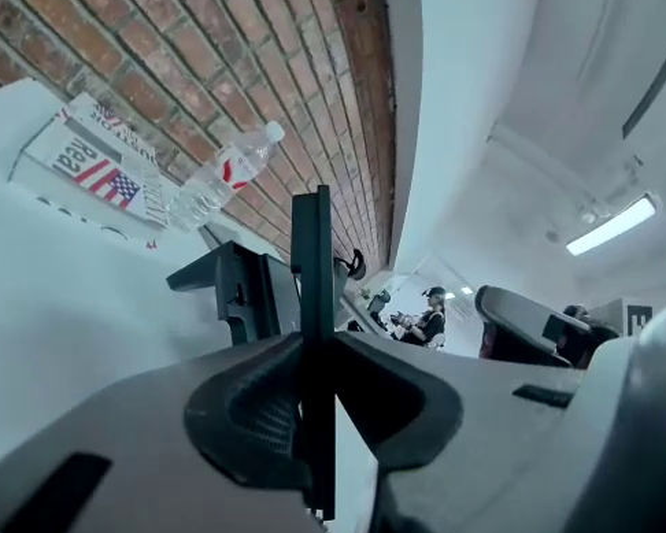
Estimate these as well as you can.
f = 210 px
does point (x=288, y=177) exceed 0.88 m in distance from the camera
no

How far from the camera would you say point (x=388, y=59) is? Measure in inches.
17.7

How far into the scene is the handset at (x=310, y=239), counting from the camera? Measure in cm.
11.1

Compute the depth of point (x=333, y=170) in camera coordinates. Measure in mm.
712

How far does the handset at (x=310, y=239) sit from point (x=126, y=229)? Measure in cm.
20.6

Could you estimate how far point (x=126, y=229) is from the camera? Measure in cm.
15.4

